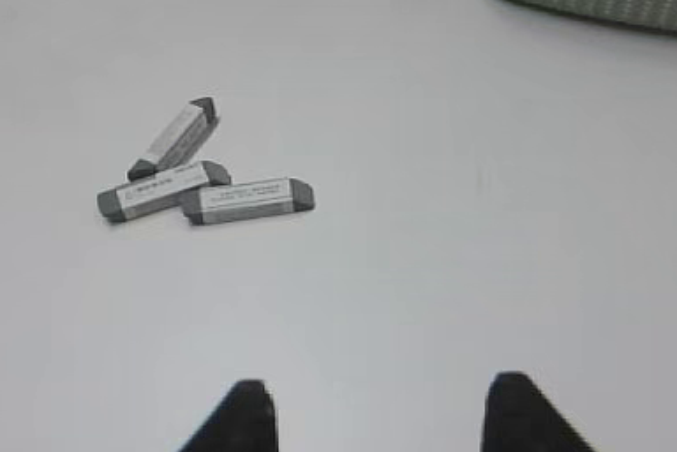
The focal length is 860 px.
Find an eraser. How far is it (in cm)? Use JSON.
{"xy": [210, 207], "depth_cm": 39.5}
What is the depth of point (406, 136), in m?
0.436
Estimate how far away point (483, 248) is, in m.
0.393
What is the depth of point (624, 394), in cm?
35.0
